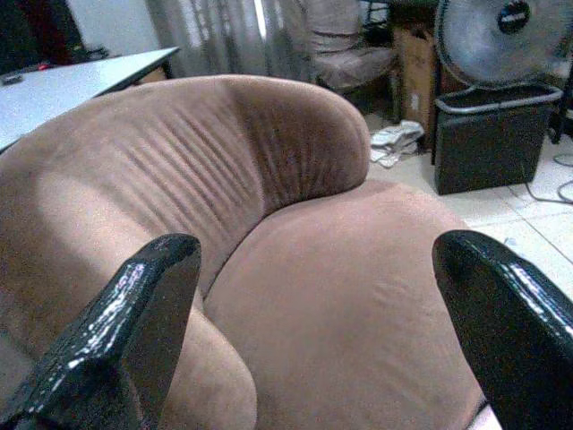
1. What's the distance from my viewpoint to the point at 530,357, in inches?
2.6
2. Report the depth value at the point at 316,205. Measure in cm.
92.0
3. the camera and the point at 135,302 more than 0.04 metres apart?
yes
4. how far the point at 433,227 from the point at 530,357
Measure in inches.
28.4
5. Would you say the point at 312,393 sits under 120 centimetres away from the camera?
yes
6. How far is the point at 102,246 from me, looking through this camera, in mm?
441
